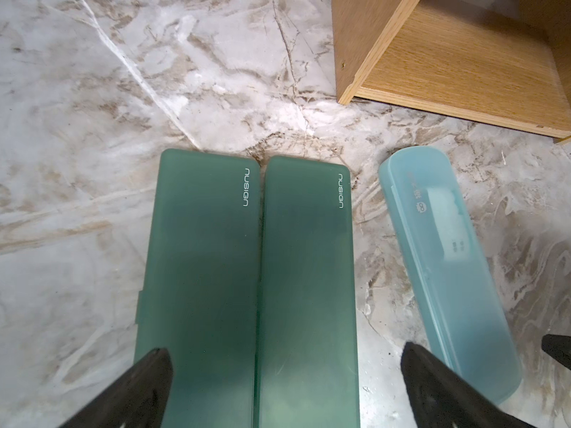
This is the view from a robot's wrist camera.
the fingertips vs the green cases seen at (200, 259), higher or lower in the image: Lower.
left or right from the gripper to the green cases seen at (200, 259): Left.
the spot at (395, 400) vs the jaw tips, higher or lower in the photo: Lower.
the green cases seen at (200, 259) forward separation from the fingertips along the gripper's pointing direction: 0.063 meters.
